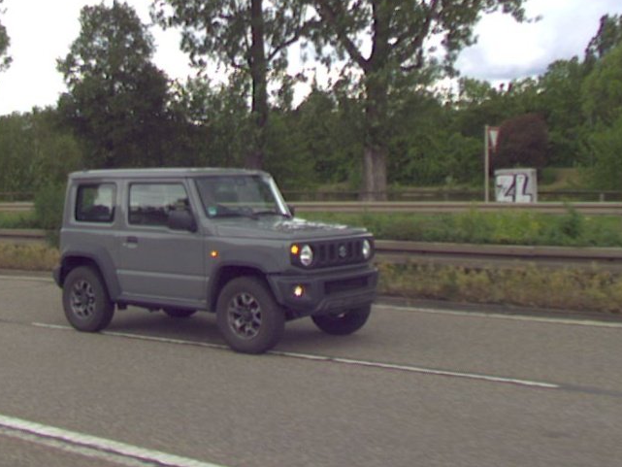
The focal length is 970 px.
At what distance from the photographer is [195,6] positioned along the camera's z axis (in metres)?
42.3

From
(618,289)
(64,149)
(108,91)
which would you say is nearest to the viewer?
(618,289)

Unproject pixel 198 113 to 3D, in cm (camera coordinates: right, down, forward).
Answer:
(-610, -626, 5136)

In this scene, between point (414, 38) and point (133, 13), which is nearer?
point (414, 38)

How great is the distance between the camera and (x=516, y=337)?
365 inches

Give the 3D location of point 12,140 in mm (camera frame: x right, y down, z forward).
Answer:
(-19280, -5811, 60348)

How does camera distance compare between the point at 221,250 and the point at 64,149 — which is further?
the point at 64,149

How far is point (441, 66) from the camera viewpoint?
4234 cm

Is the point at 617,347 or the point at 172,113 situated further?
the point at 172,113

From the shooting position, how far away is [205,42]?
45.9 m

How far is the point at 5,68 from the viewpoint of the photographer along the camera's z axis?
58.2 meters

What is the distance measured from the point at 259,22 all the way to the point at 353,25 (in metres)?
6.15

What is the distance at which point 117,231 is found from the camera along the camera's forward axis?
9.70m

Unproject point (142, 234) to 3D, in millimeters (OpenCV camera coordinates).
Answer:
(-1704, 11, 9593)

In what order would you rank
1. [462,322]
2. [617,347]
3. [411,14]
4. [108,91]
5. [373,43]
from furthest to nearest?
[108,91] > [373,43] > [411,14] > [462,322] > [617,347]

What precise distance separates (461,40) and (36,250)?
111 feet

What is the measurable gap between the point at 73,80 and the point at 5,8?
16.3 metres

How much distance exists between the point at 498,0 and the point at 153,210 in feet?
92.2

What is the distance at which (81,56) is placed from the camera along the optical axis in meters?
48.3

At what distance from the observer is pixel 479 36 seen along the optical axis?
135ft

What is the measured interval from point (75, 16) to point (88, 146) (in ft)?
40.3

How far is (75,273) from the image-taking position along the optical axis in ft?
33.5

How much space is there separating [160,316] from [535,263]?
175 inches
